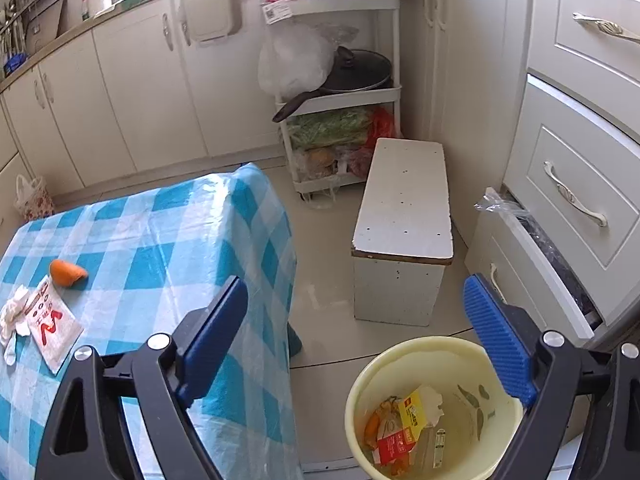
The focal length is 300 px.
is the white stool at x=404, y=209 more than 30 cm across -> No.
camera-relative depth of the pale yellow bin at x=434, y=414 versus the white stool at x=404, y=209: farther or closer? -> closer
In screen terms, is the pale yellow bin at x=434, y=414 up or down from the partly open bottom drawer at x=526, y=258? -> down
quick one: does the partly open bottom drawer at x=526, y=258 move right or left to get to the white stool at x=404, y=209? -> left
